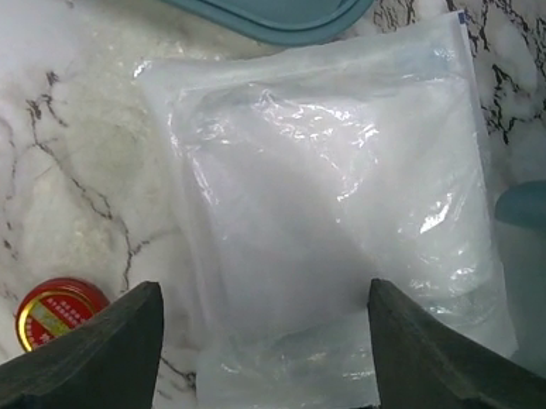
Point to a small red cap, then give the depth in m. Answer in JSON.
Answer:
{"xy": [58, 313], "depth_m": 0.156}

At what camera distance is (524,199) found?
13.7cm

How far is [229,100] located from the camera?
14.0 centimetres

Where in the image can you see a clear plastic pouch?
[328, 217]

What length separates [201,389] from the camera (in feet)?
0.540

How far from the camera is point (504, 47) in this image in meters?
0.163

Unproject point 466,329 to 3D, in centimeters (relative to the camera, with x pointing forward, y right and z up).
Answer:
(15.7, 5.6, -3.6)

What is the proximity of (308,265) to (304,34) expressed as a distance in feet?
0.188

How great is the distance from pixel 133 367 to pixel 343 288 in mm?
57

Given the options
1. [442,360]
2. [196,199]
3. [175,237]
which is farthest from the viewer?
[175,237]

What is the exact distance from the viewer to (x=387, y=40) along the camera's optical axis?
15.9 cm

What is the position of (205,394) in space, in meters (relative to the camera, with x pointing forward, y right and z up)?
(0.163, -0.020, -0.056)

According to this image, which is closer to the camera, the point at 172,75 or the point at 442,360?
the point at 442,360

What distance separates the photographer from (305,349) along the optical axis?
152mm

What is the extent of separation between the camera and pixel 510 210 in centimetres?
14.3

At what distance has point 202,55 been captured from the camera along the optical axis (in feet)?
0.518

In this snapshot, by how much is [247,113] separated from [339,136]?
0.077ft

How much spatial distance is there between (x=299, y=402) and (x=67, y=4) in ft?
0.423

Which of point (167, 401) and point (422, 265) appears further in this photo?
point (167, 401)
